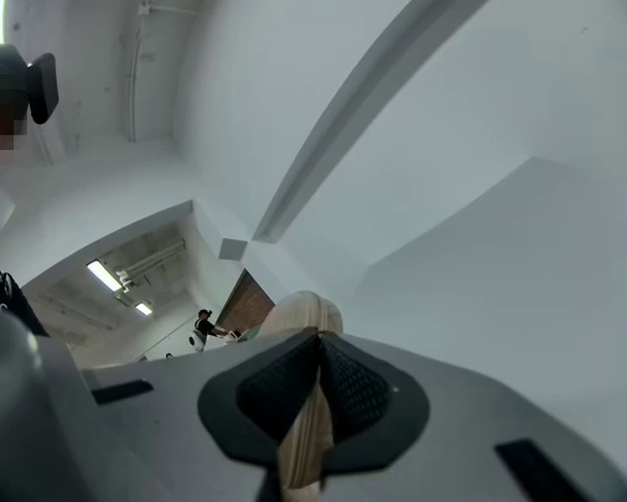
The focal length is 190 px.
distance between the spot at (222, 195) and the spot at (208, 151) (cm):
41
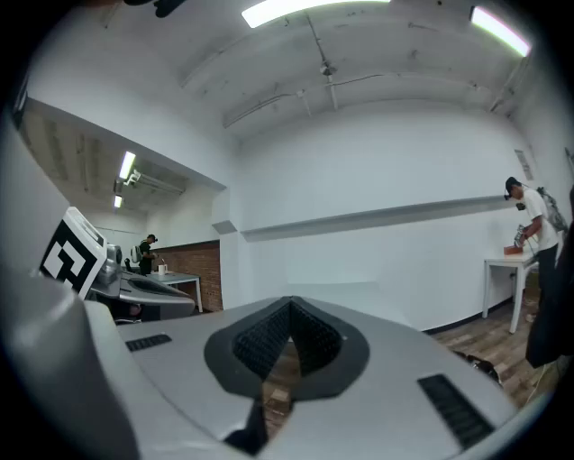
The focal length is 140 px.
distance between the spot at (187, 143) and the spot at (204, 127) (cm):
46
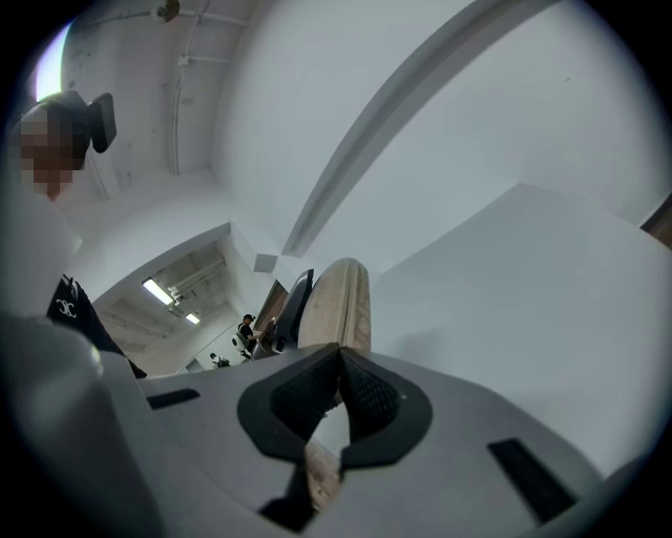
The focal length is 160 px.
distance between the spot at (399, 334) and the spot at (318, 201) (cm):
105
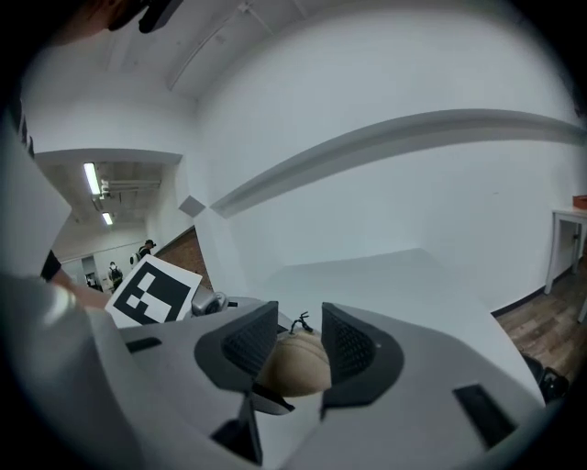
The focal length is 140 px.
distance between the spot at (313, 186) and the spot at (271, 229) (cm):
49
